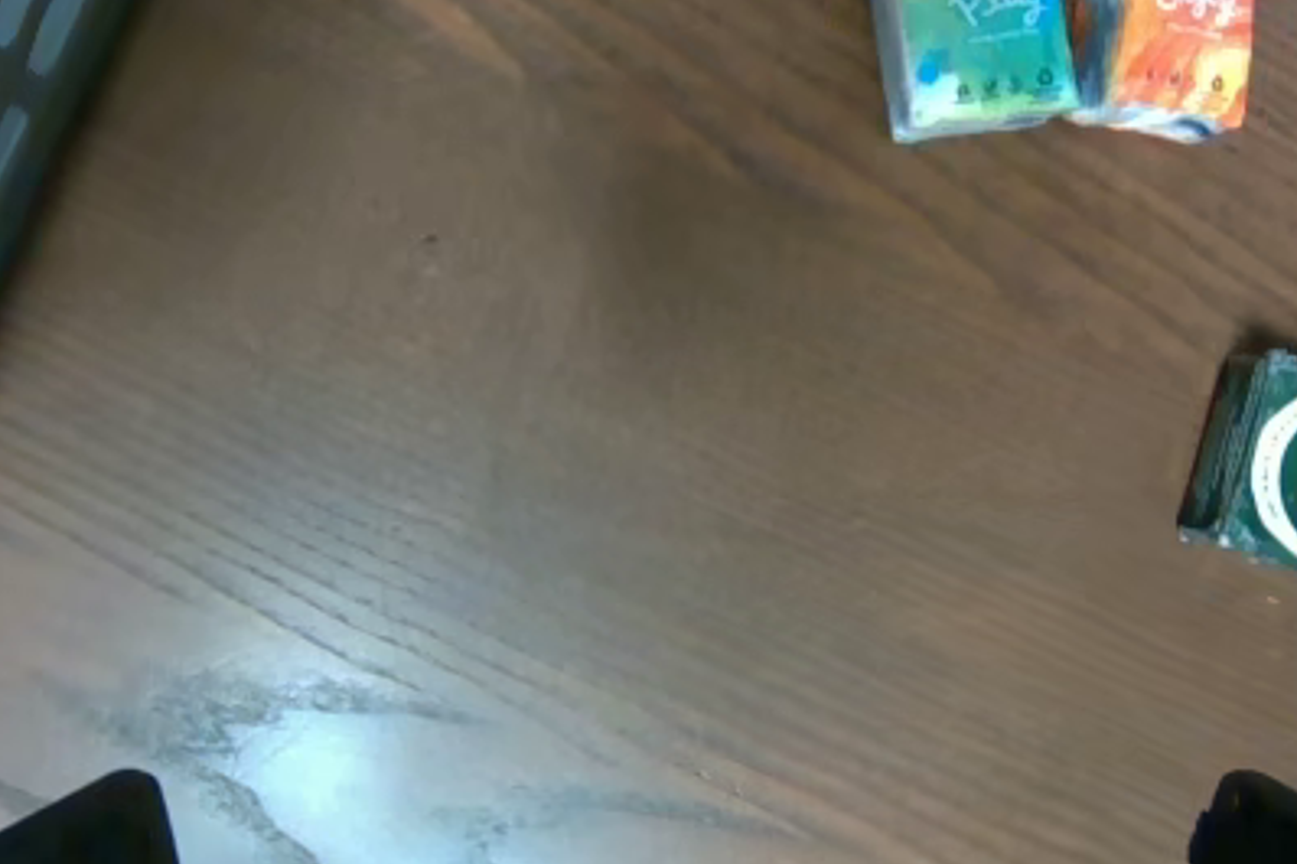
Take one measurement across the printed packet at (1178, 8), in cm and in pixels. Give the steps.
Actual size ≈ 5.1 cm
Endpoints: (1083, 8), (1253, 8)
Size in pixels = 1253 - 1083 = 170 px
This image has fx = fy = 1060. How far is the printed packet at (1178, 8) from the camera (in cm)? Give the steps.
Depth = focal length × actual size / size in pixels = 1060 × 5.1 / 170 = 31.8 cm
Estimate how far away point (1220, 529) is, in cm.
32.4
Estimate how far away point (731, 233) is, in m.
0.325
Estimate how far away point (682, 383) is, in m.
0.325
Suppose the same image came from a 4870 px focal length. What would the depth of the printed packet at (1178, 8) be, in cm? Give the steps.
Depth = focal length × actual size / size in pixels = 4870 × 5.1 / 170 = 146.1 cm
